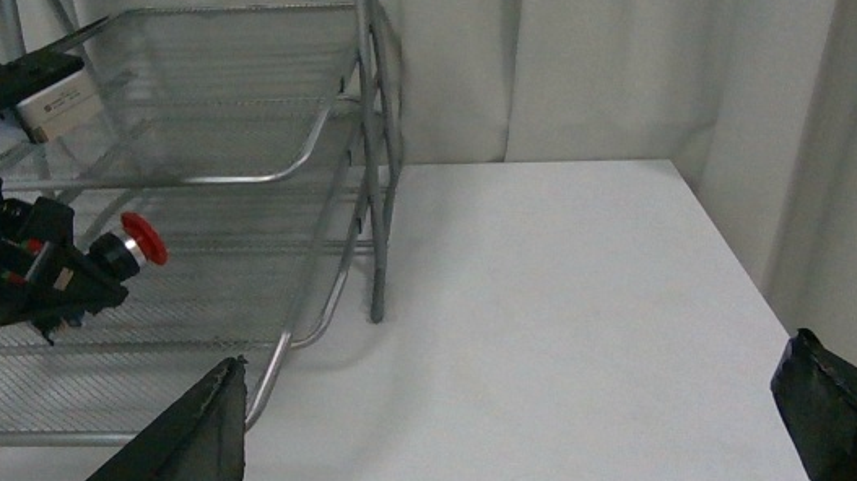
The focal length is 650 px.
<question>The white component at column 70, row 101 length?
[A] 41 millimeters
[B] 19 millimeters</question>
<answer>[A] 41 millimeters</answer>
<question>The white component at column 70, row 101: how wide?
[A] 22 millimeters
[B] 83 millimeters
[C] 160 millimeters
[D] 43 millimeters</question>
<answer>[A] 22 millimeters</answer>
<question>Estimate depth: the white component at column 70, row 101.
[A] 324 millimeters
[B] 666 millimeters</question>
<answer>[A] 324 millimeters</answer>
